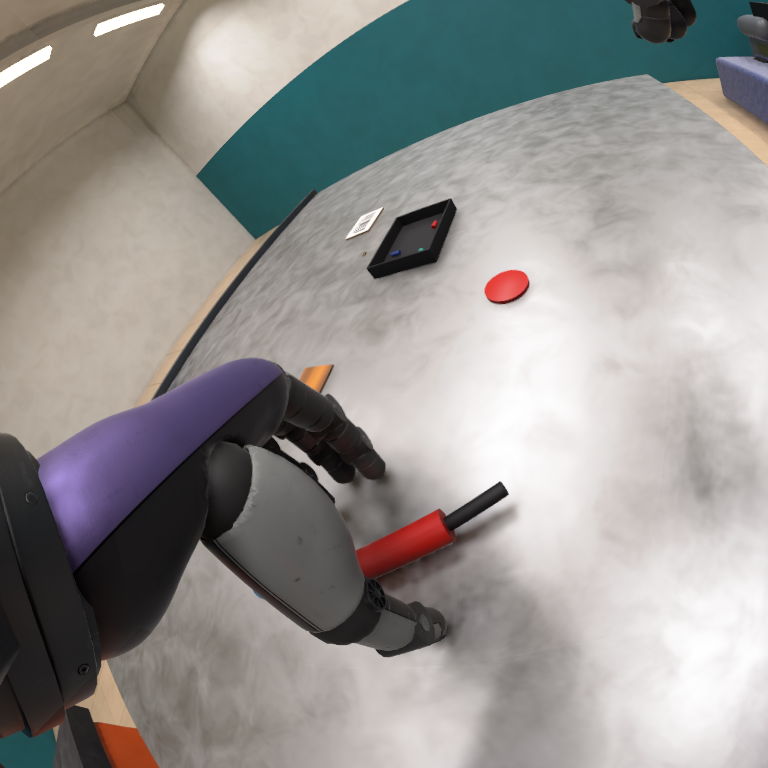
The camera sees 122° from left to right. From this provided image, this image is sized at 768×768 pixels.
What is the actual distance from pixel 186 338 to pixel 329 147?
357.2 cm

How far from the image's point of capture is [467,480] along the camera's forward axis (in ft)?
0.92

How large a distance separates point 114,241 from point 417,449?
253.38 inches

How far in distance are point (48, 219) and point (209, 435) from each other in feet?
21.61

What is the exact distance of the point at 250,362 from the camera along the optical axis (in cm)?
18.4

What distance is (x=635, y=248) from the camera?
1.008ft

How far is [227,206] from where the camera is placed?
5.99 metres

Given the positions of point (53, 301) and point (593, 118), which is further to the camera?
point (53, 301)

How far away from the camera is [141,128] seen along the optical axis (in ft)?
14.49

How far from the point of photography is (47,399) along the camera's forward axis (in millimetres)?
3600

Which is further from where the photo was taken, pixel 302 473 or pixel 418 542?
pixel 418 542

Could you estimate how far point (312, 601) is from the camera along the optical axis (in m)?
0.12

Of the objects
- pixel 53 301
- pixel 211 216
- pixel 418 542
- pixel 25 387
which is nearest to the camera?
pixel 418 542

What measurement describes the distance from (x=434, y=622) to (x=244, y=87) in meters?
6.08

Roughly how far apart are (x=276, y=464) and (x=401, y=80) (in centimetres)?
489.1

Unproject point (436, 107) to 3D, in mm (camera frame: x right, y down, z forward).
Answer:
(645, -3397, 3501)

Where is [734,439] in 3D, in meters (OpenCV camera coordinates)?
(0.243, 0.038, 0.164)

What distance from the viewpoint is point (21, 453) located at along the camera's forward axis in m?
0.06

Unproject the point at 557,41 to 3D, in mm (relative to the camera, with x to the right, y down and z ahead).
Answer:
(1837, -3627, 2262)

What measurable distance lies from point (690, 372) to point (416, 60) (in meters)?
4.70

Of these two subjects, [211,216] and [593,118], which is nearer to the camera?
[593,118]

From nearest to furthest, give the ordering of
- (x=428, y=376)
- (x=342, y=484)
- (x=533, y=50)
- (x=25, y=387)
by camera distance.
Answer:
(x=342, y=484) < (x=428, y=376) < (x=533, y=50) < (x=25, y=387)

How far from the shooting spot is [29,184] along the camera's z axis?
3.02 m
